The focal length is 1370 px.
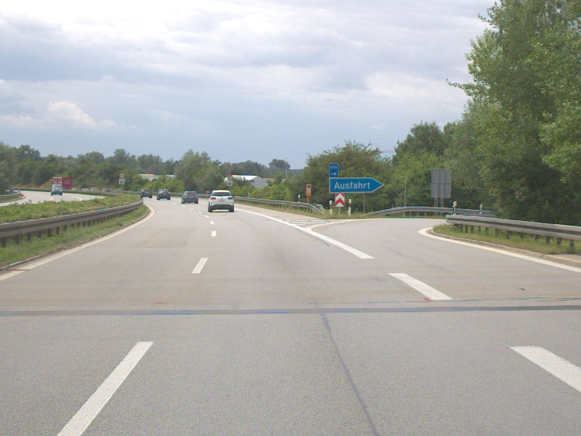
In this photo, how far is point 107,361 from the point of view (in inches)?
503

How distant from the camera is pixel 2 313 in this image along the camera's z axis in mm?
18286

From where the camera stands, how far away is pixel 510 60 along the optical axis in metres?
49.6

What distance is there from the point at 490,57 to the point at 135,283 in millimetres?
30657

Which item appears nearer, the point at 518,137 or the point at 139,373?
the point at 139,373

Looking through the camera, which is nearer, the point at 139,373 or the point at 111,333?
the point at 139,373

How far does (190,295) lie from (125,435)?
11.9 metres

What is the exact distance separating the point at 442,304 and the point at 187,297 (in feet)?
13.0

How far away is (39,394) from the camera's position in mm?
10716

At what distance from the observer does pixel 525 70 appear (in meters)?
48.9

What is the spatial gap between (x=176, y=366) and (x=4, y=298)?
28.2 feet

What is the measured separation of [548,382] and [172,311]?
8013 millimetres

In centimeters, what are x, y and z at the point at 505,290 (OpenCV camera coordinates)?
(335, 113, 2126)

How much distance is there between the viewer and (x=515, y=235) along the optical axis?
132 ft

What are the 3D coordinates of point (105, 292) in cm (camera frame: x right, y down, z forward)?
(-292, 117, 2158)

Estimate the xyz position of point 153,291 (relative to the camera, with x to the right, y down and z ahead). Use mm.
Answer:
(-2171, 1161, 21670)

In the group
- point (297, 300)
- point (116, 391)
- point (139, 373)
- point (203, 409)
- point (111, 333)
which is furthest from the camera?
point (297, 300)

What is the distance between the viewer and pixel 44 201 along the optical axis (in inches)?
1742

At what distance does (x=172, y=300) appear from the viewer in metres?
19.9

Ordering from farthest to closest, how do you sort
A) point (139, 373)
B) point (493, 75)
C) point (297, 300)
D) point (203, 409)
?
point (493, 75) > point (297, 300) > point (139, 373) > point (203, 409)

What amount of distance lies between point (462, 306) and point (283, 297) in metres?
3.15

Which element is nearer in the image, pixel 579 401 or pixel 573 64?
pixel 579 401

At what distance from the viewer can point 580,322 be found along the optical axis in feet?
53.6
